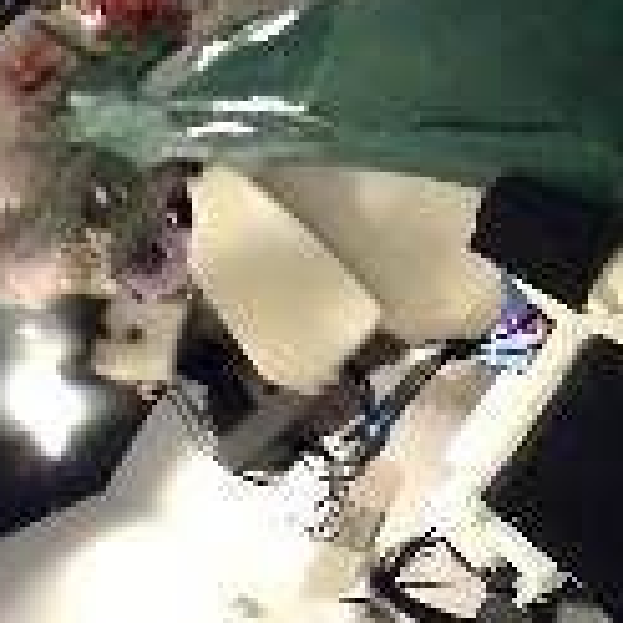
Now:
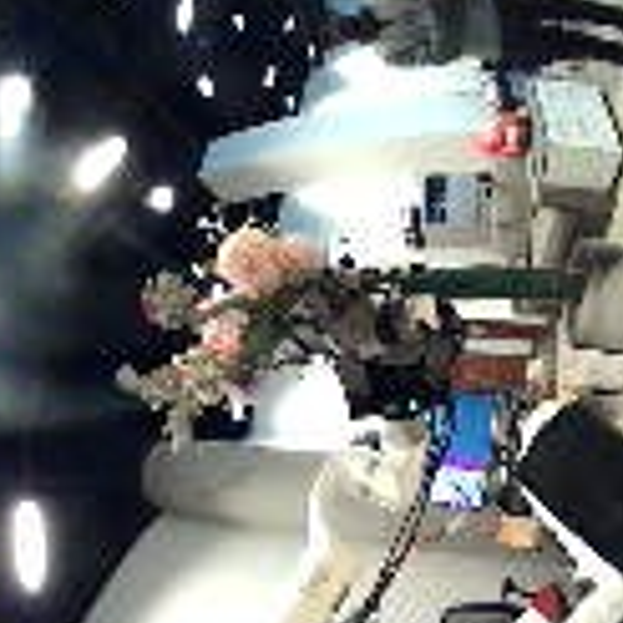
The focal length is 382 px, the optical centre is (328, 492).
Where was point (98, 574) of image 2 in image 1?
[118, 435]
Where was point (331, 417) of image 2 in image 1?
hidden
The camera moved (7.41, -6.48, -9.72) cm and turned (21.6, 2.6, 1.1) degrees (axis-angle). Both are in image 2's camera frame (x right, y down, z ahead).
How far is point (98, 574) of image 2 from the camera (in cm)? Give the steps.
Match in image 1: (118, 435)
Lens distortion: too large to triangulate
Estimated depth ≈ 319.3 cm
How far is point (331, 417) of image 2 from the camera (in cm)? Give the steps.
Match in image 1: hidden, so can't triangulate
Estimated depth ≈ 485.4 cm
